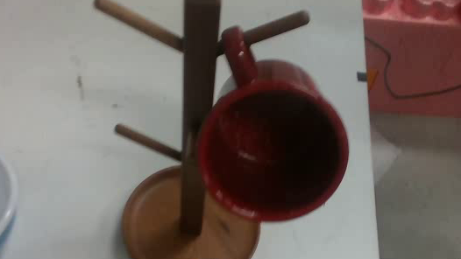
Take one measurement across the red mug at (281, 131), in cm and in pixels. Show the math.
True size ~ 9.1 cm
Edge pixels: (208, 115), (347, 146)
Apparent size = sqrt((347 - 208)**2 + (146 - 115)**2) = 142 px
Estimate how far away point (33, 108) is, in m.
0.656
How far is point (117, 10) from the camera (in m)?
0.327
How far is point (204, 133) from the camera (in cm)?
33.9
